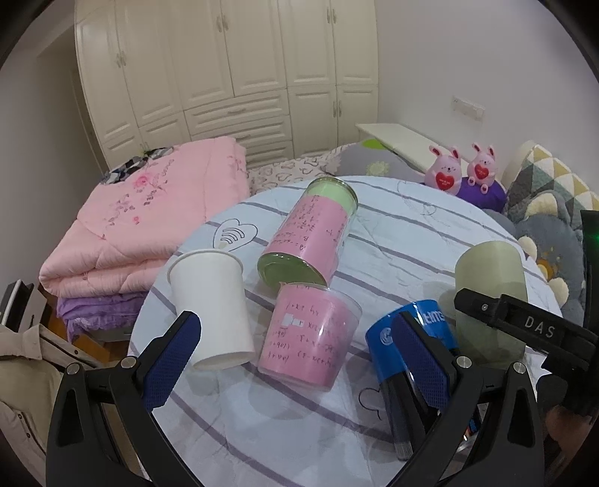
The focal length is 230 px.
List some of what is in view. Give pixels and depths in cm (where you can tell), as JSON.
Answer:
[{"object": "pink-labelled clear plastic cup", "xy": [307, 341]}, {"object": "white paper cup", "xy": [213, 304], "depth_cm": 15.9}, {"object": "round table", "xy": [393, 240], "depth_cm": 26.4}]

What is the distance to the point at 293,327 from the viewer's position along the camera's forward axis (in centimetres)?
14.4

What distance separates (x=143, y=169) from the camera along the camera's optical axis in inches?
36.51

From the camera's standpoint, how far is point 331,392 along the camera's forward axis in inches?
6.05

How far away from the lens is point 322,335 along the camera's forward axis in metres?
0.14

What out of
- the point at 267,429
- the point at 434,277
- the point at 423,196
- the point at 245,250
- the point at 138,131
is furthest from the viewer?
the point at 138,131

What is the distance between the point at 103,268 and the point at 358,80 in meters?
2.02

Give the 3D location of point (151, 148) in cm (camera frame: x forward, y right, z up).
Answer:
(142.1, -110.7, 76.4)

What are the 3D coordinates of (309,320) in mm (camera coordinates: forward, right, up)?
(145, 10, -48)

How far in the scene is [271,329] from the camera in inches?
5.97

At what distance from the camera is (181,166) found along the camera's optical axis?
906 mm

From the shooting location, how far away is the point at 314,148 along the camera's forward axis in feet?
5.90

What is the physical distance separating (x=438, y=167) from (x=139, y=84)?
1.87m

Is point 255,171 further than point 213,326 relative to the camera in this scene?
Yes

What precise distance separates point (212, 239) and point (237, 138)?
1.58 metres

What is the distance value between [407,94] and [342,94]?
1.750ft

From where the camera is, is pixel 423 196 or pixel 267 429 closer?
pixel 267 429

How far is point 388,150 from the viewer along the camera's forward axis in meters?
1.11
